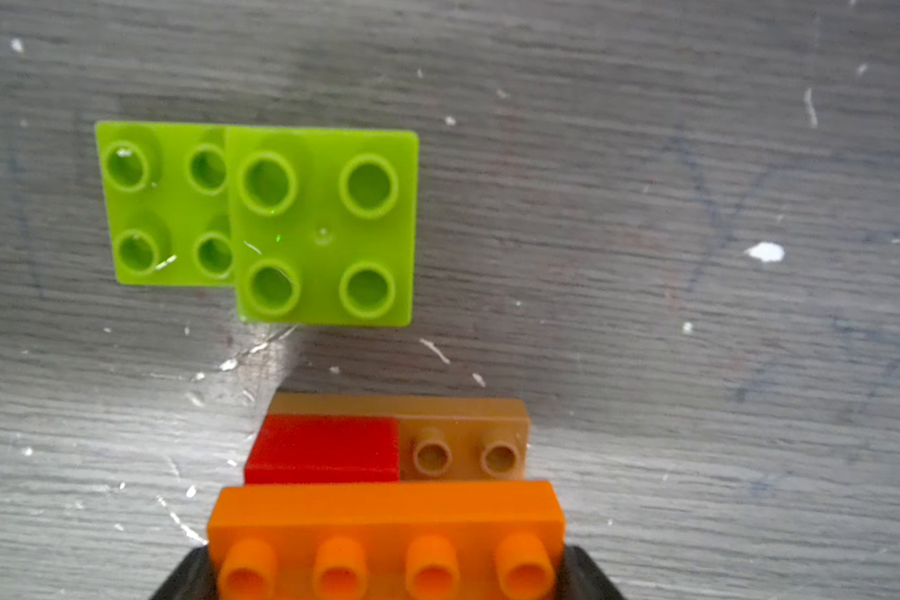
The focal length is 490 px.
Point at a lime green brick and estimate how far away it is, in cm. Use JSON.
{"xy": [322, 187], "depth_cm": 7.7}
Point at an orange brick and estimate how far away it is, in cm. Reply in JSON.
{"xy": [356, 571], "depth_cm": 7.9}
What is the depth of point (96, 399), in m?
0.12
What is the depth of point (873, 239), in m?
0.11
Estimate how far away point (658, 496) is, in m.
0.13
